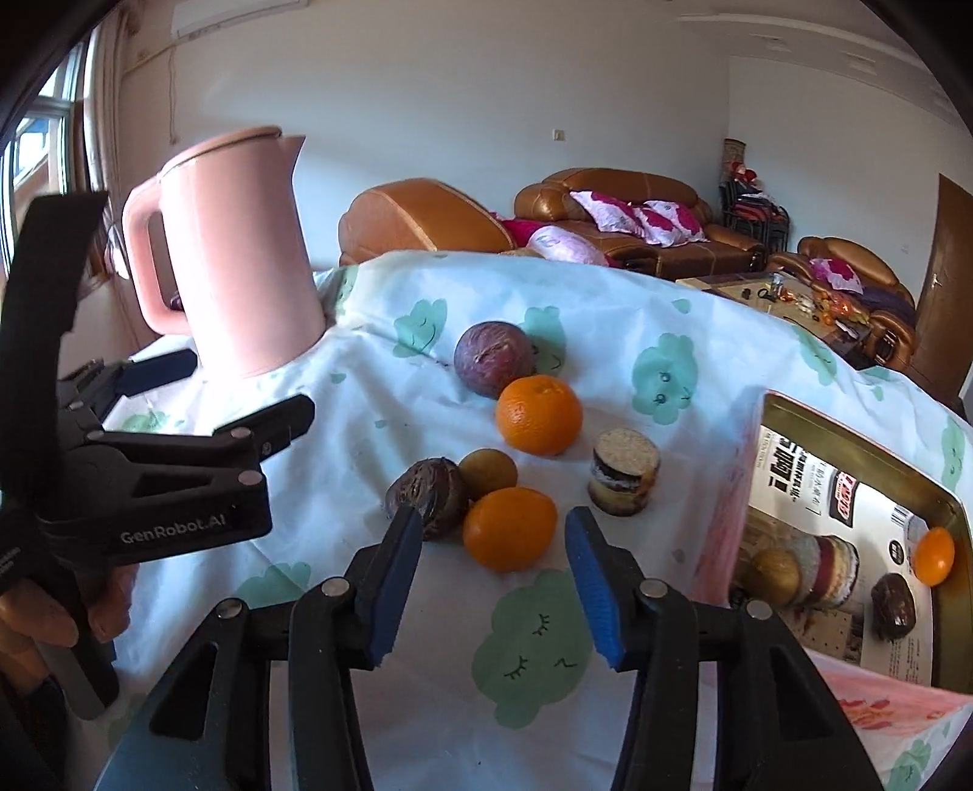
Prompt: If this photo were rotated 90 degrees counterclockwise, would the tall pink lidded kettle be above or below the round purple passion fruit located at [494, 358]? Return JSON.
Response: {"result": "below"}

Prompt: To pass between the small yellow-brown round fruit located at [488, 472] and the tall pink lidded kettle without going around either, which side of the tall pink lidded kettle should the fingers skim past, right or left? Return JSON.
Response: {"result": "right"}

Prompt: To focus on the dark wrinkled brown fruit located at [429, 496] instead of the tall pink lidded kettle, should a photographer set the lens nearer or farther? Return JSON.
Response: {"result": "nearer"}

